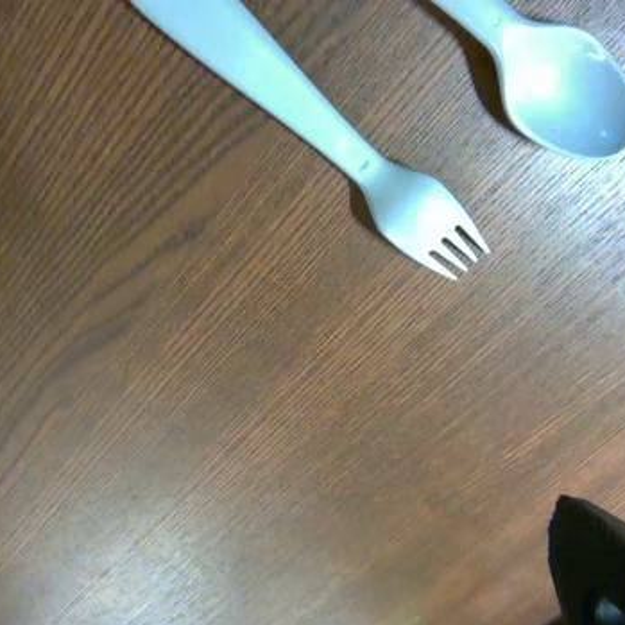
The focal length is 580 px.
### If the spoon at <565, 88> slid into the fork at <215, 29>, which way would the fork at <215, 29> get knocked from the camera's view, right or left?
left

### If you pull the fork at <215, 29> toward the centre of the photo, on which side of it are you, right or left?
right

### Where, right or left, would the spoon at <565, 88> be in a left-right mirrored copy of the picture?
left

